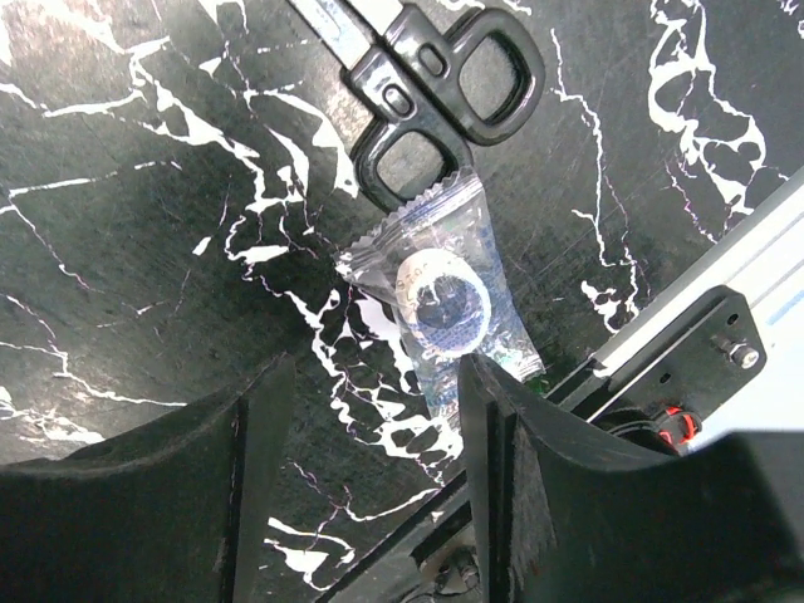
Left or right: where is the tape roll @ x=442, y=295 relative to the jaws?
Right, judging by the image.
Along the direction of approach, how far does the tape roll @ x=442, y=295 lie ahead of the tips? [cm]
Roughly 1.8 cm ahead of the tips.
